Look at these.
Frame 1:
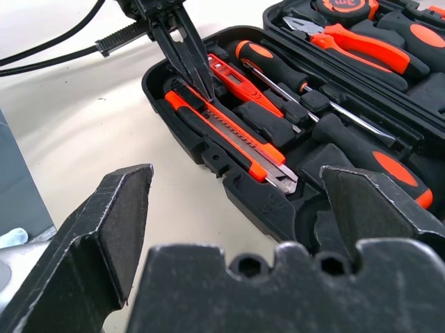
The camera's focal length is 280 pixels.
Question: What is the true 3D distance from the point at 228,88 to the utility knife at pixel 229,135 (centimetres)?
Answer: about 5.6 cm

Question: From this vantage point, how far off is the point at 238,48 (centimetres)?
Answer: about 27.5 cm

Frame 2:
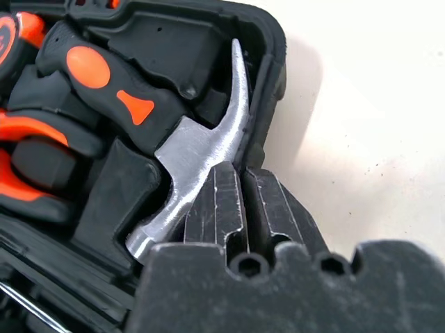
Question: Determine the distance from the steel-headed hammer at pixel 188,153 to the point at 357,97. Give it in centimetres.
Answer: about 8.3 cm

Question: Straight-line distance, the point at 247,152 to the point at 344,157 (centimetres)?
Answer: about 5.1 cm

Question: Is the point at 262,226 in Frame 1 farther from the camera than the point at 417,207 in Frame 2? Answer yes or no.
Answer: yes

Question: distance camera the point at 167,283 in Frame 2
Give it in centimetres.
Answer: about 4.5 cm

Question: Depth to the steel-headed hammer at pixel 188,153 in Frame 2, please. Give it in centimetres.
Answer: about 11.2 cm

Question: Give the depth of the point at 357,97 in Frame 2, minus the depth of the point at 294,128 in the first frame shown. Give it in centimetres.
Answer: -8.9 cm

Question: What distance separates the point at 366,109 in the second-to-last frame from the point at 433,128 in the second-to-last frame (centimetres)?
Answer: about 4.7 cm

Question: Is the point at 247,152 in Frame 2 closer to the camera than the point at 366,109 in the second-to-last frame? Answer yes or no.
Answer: yes

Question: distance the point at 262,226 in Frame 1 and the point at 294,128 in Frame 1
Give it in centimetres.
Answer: about 8.6 cm

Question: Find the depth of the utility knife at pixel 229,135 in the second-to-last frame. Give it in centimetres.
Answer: about 21.8 cm

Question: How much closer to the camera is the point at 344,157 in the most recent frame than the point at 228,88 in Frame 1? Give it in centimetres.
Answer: 12.6 cm

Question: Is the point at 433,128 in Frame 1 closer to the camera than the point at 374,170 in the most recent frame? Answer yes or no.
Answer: no

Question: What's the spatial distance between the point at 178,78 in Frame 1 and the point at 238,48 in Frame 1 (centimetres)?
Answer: about 6.9 cm

